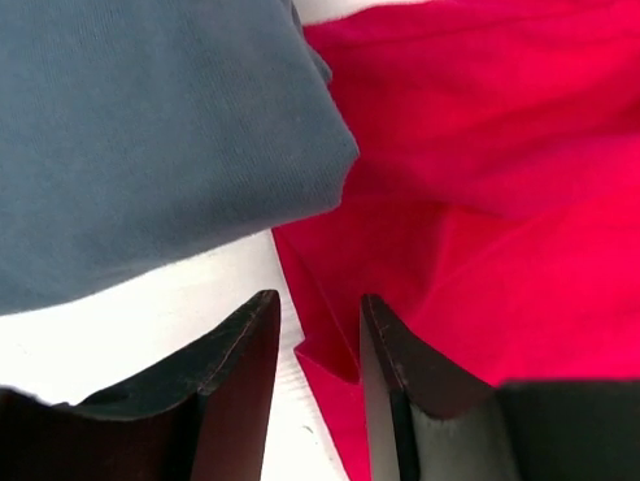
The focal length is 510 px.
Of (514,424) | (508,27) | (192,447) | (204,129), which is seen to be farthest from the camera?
(508,27)

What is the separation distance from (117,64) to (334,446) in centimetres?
15.2

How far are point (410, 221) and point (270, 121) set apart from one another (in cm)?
7.7

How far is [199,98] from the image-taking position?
0.098m

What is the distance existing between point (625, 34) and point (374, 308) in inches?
4.25

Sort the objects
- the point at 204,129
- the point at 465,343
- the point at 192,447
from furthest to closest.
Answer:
the point at 465,343, the point at 204,129, the point at 192,447

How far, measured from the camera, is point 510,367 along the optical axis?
0.564 feet

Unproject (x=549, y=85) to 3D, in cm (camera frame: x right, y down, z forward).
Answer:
(6.8, -4.6, 14.8)

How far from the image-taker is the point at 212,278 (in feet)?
0.587

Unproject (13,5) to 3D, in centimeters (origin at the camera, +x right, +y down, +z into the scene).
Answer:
(-5.9, -4.5, 10.0)

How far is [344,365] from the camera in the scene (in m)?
0.179

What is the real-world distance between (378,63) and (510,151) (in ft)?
0.159

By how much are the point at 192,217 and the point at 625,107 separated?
0.130m

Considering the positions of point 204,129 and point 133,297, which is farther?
point 133,297

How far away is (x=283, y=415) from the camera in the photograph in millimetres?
190

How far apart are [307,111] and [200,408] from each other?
59 mm

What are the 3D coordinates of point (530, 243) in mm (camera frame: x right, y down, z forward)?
(69, 1, 163)

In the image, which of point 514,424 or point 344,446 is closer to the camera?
point 514,424

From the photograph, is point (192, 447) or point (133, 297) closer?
point (192, 447)

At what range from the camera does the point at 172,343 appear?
7.36 inches

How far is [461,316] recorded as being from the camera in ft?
0.556

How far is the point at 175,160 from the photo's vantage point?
102mm

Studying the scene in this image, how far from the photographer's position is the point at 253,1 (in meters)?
0.099
